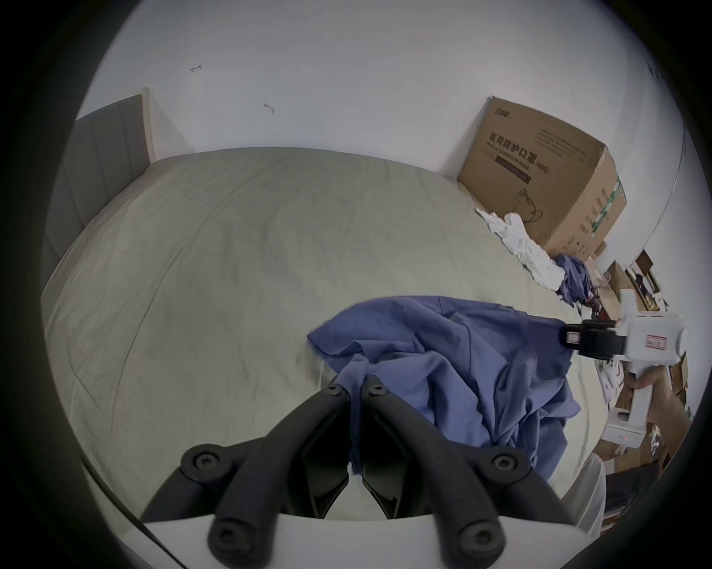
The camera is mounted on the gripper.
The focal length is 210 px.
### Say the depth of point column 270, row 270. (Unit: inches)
11.4

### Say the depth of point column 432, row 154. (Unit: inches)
32.7

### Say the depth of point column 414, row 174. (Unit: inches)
29.6

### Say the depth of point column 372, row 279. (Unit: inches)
12.7

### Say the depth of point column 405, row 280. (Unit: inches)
13.2

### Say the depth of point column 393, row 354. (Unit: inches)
9.0

